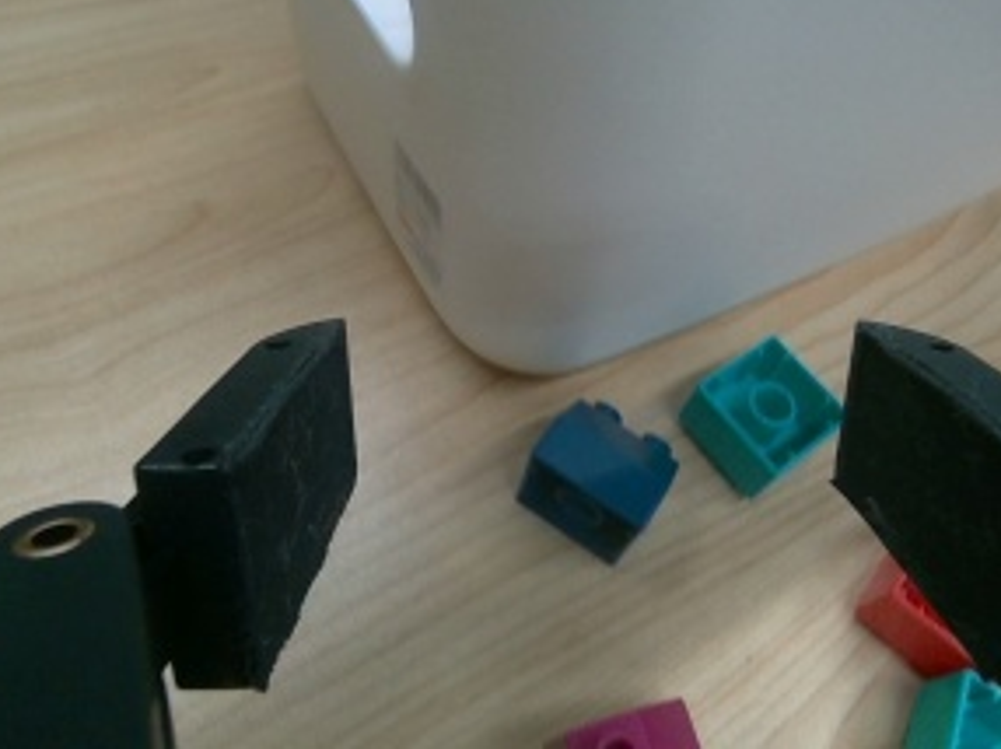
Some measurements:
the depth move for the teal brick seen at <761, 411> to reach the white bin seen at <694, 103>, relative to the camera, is closer
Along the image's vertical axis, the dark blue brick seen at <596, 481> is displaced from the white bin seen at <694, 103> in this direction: down.
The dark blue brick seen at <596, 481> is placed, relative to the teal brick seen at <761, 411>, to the left in this shot.
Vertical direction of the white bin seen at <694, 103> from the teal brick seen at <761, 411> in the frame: up
